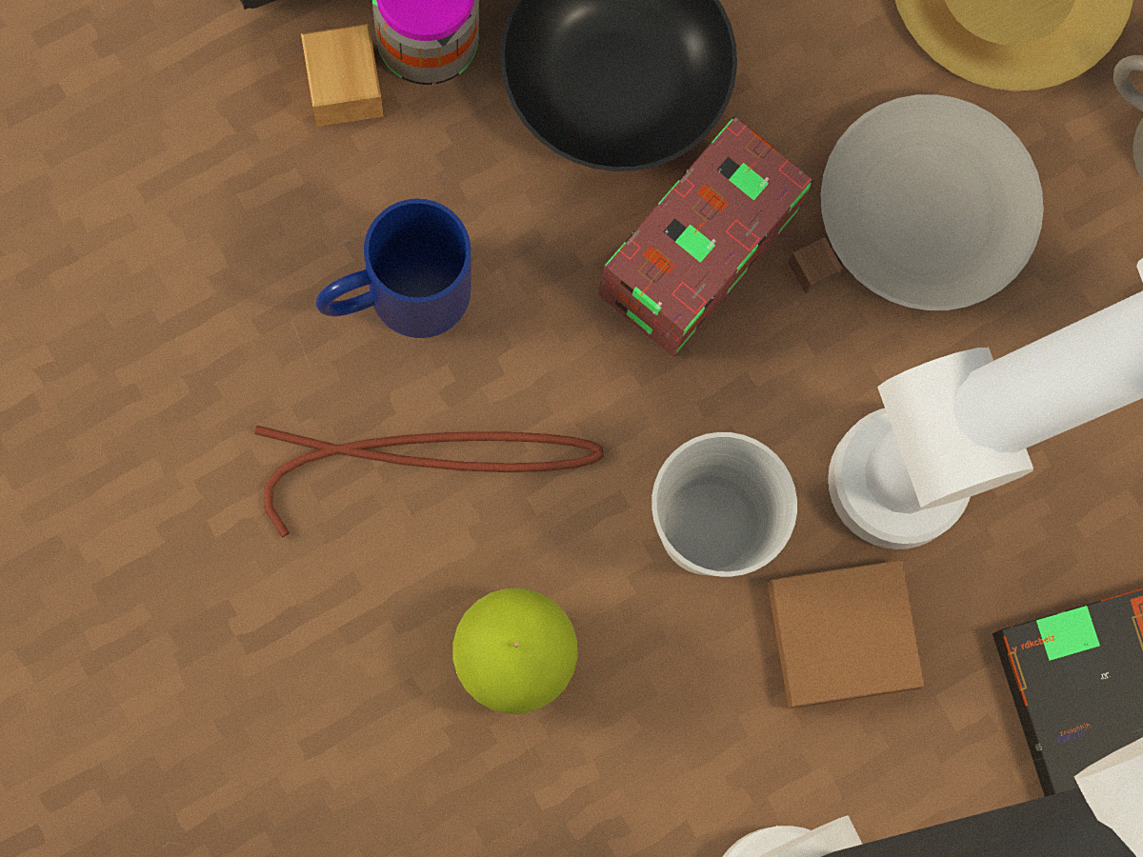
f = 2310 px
Question: Of the block near (342, 74) and the box near (704, 236), name the bigger one.
Answer: The box.

Question: 0.045 m of clearance, enough for the box near (704, 236)?
Answer: Nope.

Question: Verify: width of the block near (342, 74) > 0.03 m?
Answer: Yep.

